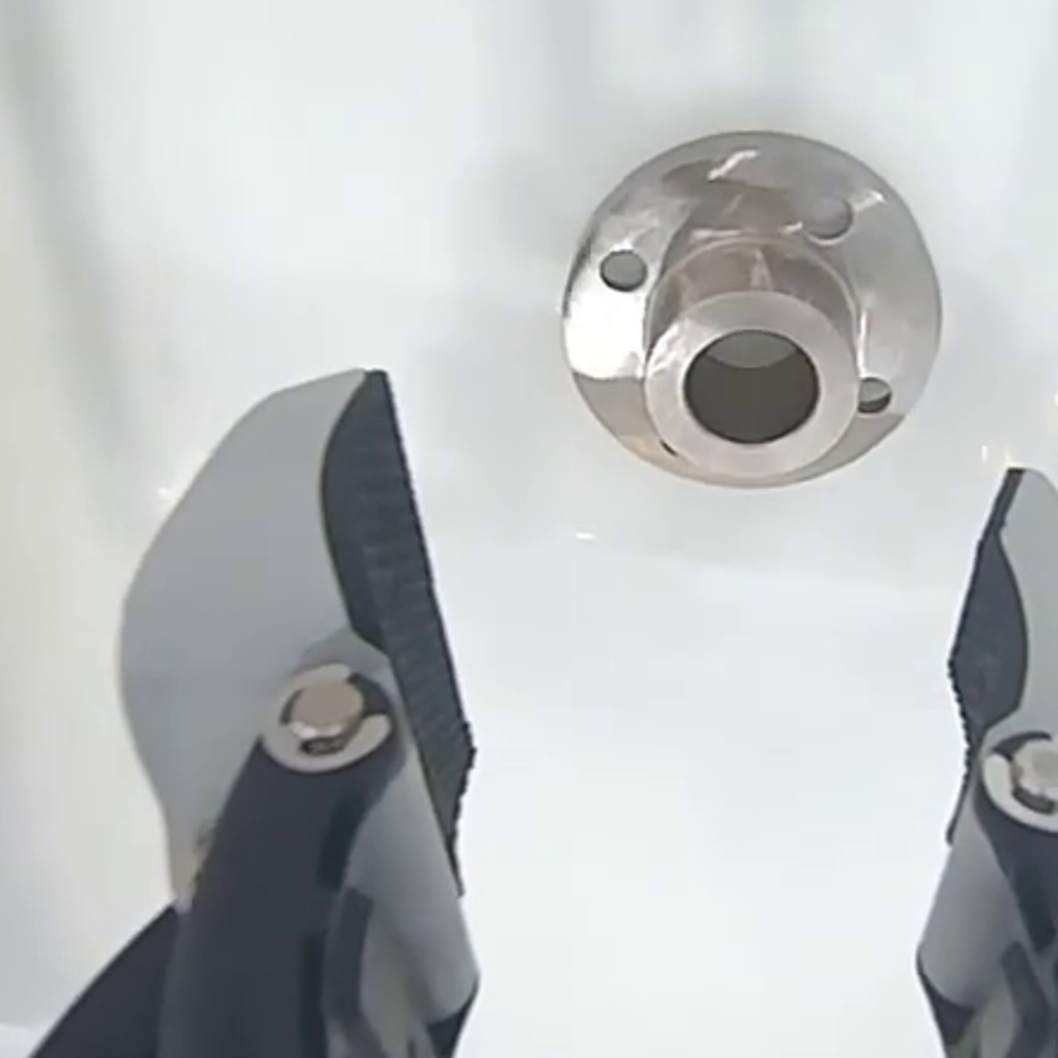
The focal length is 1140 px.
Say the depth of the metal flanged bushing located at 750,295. Approximately 0.149 meters.
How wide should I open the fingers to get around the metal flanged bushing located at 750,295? It measures about 0.055 meters.
